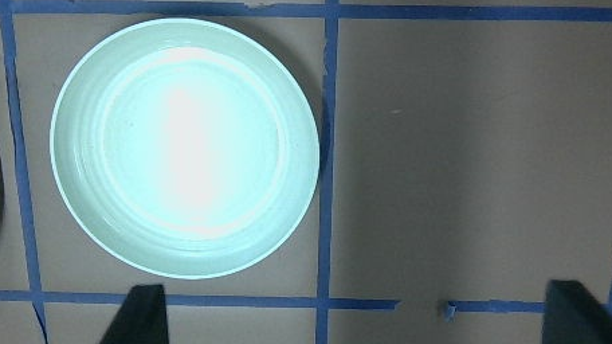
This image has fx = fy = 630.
Find the left/right offset of the pale mint plate at [185, 140] relative to the tips of the gripper. (in mm) Reply in plain English.
111mm to the left, roughly.
i need the depth for the pale mint plate at [185, 140]
(in mm) Reply in plain English.
The pale mint plate at [185, 140] sits about 474mm away.
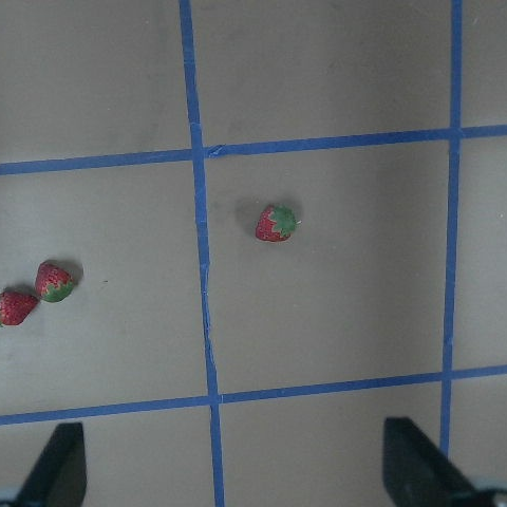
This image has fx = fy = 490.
Find the left/right offset of the strawberry at [10, 306] relative to the tips of the gripper. (in mm) Reply in plain English.
174mm to the left, roughly.
i need the depth for the strawberry at [10, 306]
(in mm) Reply in plain English.
The strawberry at [10, 306] sits about 425mm away.
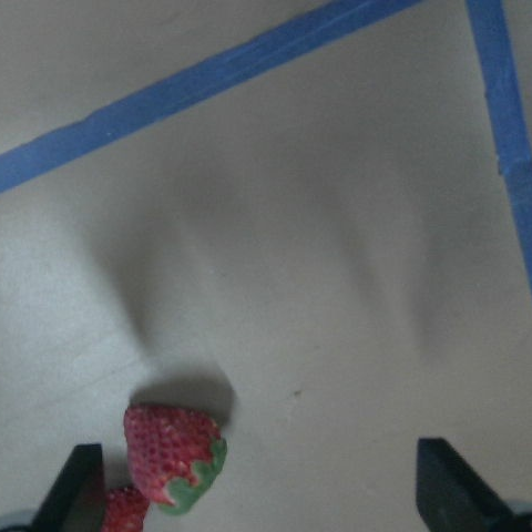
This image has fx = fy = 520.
Find the left/right offset of the strawberry at [175, 443] relative to the tips of the gripper. (in mm) Reply in plain English.
25mm to the left, roughly.
i need the depth for the strawberry at [175, 443]
(in mm) Reply in plain English.
The strawberry at [175, 443] sits about 160mm away.
